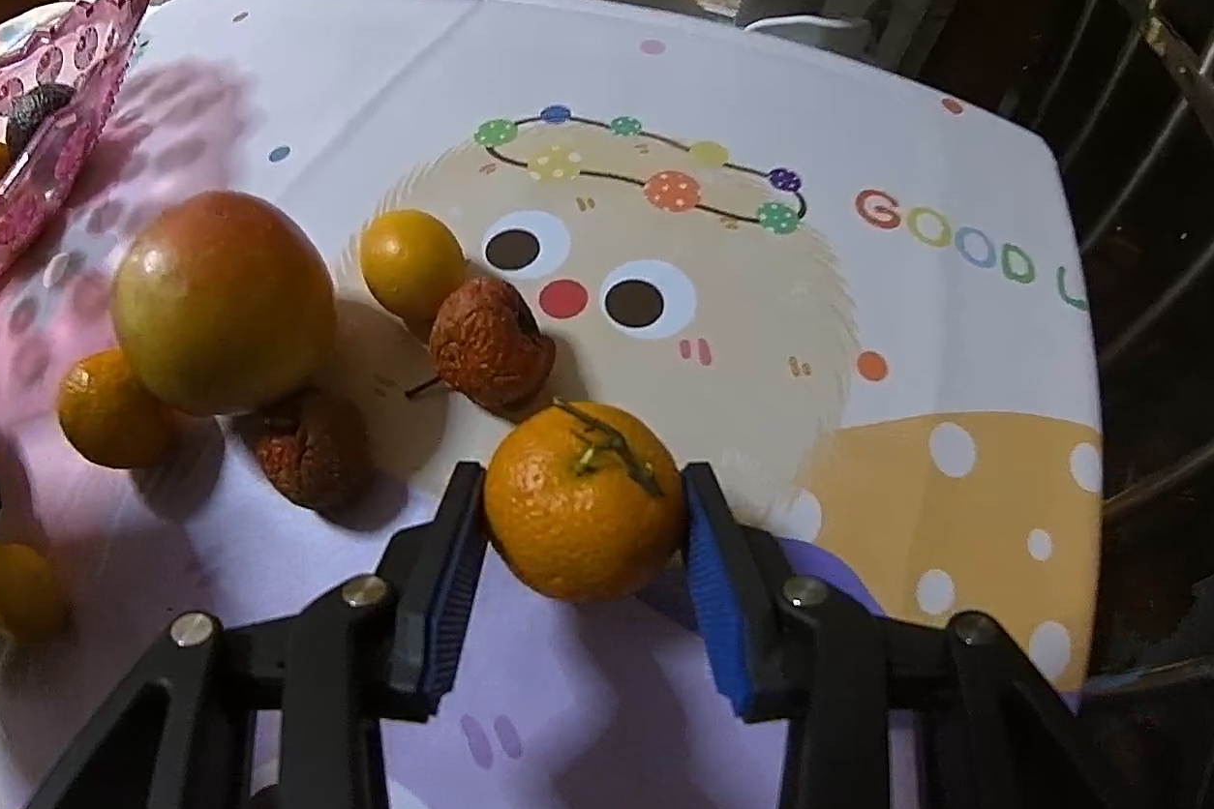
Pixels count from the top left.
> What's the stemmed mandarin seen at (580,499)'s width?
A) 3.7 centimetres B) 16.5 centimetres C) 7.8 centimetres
A
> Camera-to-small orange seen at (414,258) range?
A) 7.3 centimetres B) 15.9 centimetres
B
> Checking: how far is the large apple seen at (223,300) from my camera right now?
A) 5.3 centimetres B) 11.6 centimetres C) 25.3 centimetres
B
